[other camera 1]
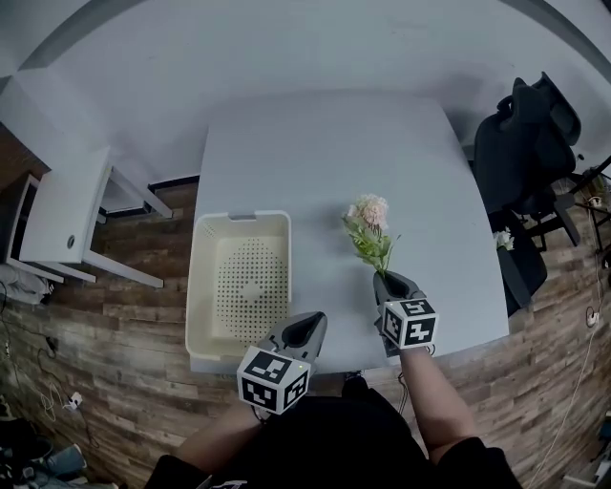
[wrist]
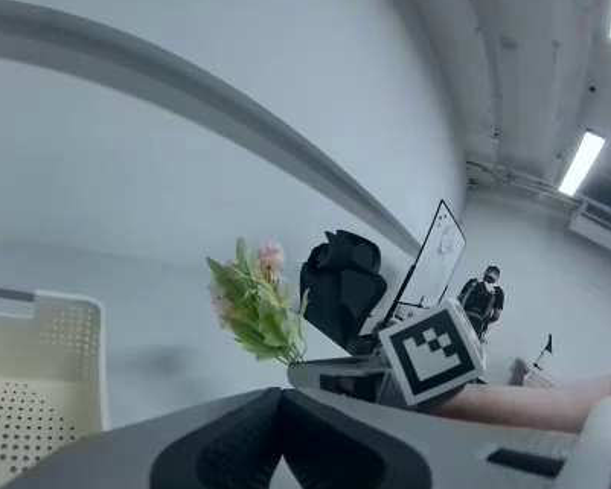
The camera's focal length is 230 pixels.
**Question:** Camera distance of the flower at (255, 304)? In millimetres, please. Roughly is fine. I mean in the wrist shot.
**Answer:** 246 mm

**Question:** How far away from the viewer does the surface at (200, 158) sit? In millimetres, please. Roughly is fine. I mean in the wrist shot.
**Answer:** 906 mm

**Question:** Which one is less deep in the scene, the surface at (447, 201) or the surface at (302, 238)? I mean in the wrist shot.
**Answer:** the surface at (302, 238)

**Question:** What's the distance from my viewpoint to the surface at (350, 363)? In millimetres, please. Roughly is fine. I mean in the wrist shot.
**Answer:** 227 mm

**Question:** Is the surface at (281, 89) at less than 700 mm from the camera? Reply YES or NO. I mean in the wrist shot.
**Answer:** NO

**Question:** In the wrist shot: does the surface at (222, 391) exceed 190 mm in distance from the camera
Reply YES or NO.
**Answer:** YES

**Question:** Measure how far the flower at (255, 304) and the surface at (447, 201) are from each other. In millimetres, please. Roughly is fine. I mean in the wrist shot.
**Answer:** 3423 mm

